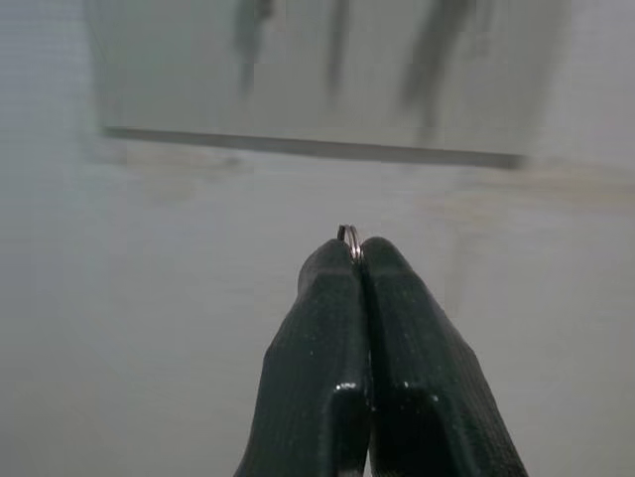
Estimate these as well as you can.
- What distance is the spot at (623, 28) from the camera at?
A. 42.8 cm B. 26.0 cm
- B. 26.0 cm
- Depth to the spot at (499, 275), please.
A. 33.5 cm B. 58.7 cm
- A. 33.5 cm
- How much distance separates the camera from the spot at (349, 63)?
A. 9.8 cm B. 26.8 cm C. 16.2 cm
- B. 26.8 cm
- How far into the scene is the spot at (519, 214), counting from the camera?
A. 31.3 cm B. 16.1 cm
- A. 31.3 cm
